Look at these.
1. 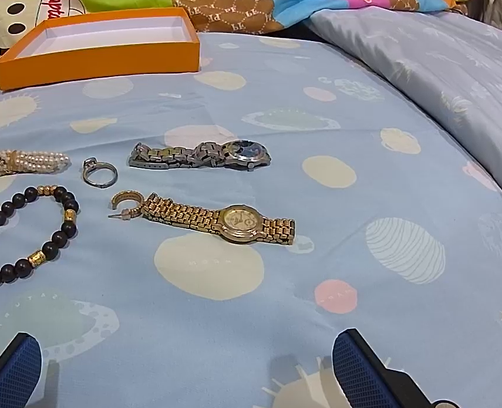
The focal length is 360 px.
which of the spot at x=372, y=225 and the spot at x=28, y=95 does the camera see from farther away I think the spot at x=28, y=95.
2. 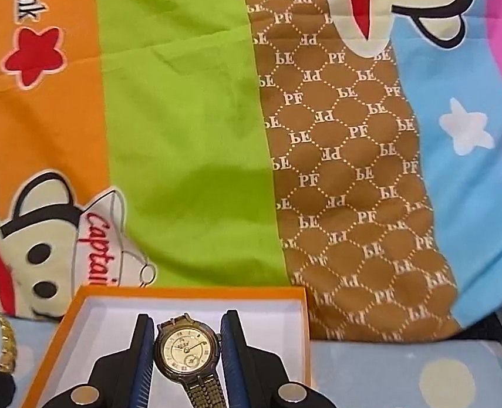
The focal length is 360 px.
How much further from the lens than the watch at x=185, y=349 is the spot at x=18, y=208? The spot at x=18, y=208 is 19.8 cm farther back.
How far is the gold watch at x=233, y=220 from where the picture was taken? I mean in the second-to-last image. 17.9 cm from the camera.
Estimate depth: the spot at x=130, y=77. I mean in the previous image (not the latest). Somewhere near 32.0 cm.
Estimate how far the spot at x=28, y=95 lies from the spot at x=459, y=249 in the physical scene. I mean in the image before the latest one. 36.5 cm or so.
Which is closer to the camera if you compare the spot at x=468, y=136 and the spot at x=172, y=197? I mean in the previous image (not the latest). It looks like the spot at x=172, y=197 is nearer.
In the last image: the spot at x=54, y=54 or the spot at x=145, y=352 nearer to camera I'd say the spot at x=145, y=352.
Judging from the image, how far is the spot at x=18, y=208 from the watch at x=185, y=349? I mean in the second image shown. approx 29.2 cm
